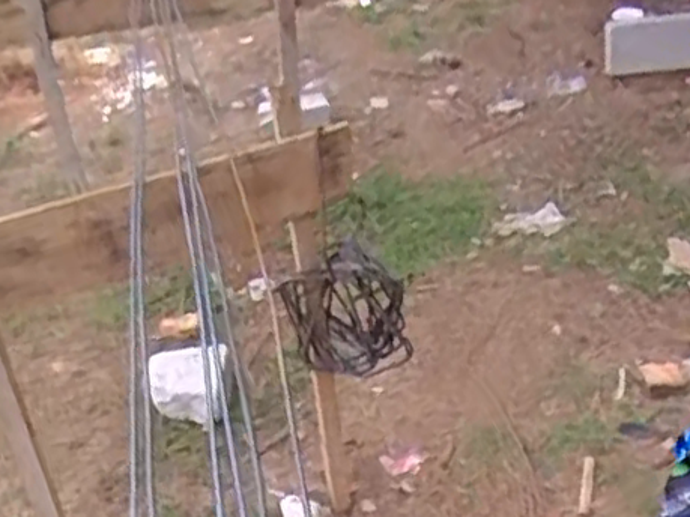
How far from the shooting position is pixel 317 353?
1.702 m

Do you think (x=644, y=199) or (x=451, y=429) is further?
(x=644, y=199)

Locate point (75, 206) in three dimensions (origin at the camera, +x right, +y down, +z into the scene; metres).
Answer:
(-0.410, -0.079, 1.434)

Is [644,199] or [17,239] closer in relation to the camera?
[17,239]

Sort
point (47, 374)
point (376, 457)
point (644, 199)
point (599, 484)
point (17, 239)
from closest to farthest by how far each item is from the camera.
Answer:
point (17, 239), point (599, 484), point (376, 457), point (47, 374), point (644, 199)

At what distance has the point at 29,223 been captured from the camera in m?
1.394

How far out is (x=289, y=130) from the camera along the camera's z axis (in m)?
1.490

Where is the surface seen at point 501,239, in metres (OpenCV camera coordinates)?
(0.456, -0.055, 2.794)

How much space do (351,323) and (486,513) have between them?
0.523m

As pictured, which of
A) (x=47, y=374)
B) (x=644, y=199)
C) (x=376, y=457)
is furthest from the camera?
(x=644, y=199)

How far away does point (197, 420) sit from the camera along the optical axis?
2304 millimetres

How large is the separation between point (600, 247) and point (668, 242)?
0.184 meters

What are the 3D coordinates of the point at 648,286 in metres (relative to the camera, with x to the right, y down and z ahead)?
(0.775, 0.071, 2.461)

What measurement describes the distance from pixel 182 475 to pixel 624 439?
0.940 metres

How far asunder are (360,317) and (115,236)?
1.448ft

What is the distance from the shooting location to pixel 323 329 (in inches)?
65.57

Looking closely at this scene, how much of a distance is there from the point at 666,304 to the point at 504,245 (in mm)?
540

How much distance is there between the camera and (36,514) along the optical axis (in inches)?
78.13

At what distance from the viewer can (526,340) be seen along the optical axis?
2.316 metres

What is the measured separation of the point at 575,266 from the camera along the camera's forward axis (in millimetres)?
2611

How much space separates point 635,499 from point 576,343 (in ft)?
1.765

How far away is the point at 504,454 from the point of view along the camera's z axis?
2.004m

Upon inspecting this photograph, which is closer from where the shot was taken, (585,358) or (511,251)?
(585,358)
